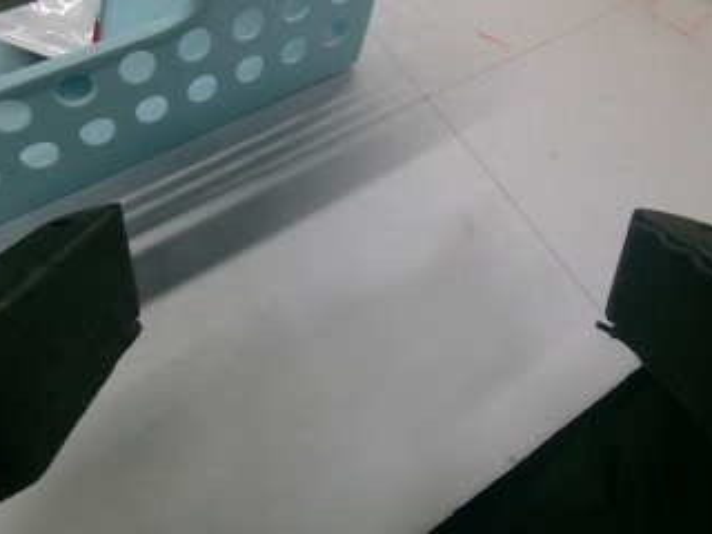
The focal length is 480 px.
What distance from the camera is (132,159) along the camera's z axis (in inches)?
5.42

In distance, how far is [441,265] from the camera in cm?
14.3

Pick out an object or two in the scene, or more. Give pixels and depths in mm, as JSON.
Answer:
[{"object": "basket wall", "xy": [94, 101], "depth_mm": 112}]

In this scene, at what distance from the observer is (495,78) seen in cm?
17.4

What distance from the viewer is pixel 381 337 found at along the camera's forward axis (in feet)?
0.432

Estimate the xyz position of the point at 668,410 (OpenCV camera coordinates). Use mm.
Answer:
(84, 39, 132)

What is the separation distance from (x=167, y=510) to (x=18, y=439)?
0.060 meters

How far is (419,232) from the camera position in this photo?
0.478ft

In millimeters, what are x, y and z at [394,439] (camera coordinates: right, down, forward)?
(10, 43, 122)

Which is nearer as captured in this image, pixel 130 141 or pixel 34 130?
pixel 34 130

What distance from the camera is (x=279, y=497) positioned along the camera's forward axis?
113mm

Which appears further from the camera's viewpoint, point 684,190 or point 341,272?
point 684,190

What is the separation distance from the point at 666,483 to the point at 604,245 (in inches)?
2.69

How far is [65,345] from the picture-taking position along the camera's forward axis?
0.066 meters

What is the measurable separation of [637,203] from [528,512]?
0.345ft

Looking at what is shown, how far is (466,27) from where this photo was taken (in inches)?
7.20

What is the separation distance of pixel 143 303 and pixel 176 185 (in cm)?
3.7

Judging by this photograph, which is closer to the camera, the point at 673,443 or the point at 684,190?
the point at 673,443
